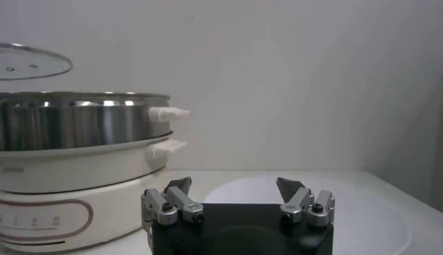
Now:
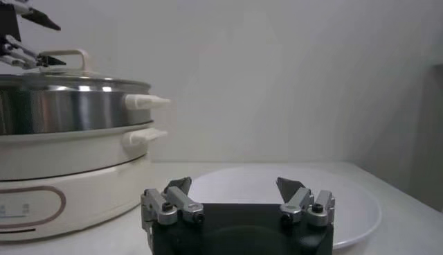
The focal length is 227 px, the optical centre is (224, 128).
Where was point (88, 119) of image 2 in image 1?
[112, 133]
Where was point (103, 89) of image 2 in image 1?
[126, 103]
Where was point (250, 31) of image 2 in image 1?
[265, 40]
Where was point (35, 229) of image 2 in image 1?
[65, 241]
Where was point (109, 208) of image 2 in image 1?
[133, 220]
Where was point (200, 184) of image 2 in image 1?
[217, 194]
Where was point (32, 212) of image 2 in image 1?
[62, 224]
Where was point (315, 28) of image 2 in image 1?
[330, 36]
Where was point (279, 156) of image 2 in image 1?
[294, 165]
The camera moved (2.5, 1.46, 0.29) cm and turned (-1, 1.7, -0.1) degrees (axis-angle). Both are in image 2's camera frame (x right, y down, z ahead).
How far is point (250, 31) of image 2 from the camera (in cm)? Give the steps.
Same point in image 1: (265, 40)
Lens distortion: small
With the camera's turn undone = (265, 40) rotated by (1, -1.7, 0.1) degrees = (258, 36)
Disparity in x = 258 - 250 = 8 px, too small to triangulate
Depth by eye ≈ 66.9 cm
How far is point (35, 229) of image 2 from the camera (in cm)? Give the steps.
Same point in image 1: (65, 241)
Lens distortion: small
With the camera's turn undone = (65, 241) rotated by (1, -1.7, 0.1) degrees = (56, 238)
Disparity in x = 56 - 35 = 21 px
Pixels from centre = 56 - 224 = -168 px
Depth = (focal length * move right - pixels from centre * move ahead) / disparity = (227 * 2.5 - (-168) * 0.29) / 21 = (567.5 - (-48.72)) / 21 = 616.22 / 21 = 29.3 cm
